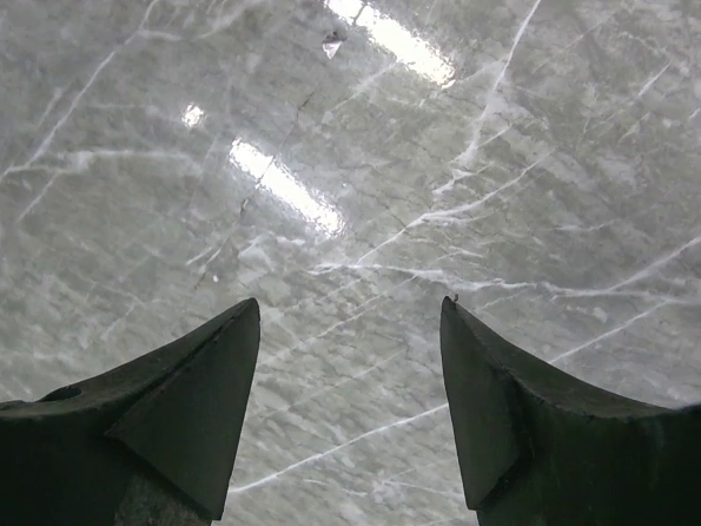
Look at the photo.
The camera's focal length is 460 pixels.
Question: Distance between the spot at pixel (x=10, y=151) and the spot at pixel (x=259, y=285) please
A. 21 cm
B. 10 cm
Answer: A. 21 cm

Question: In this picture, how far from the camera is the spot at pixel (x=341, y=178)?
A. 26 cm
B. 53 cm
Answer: A. 26 cm

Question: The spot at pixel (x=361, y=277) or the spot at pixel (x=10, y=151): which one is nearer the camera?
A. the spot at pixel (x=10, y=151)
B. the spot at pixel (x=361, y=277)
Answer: B. the spot at pixel (x=361, y=277)

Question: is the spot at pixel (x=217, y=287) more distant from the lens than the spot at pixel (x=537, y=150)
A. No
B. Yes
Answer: B. Yes

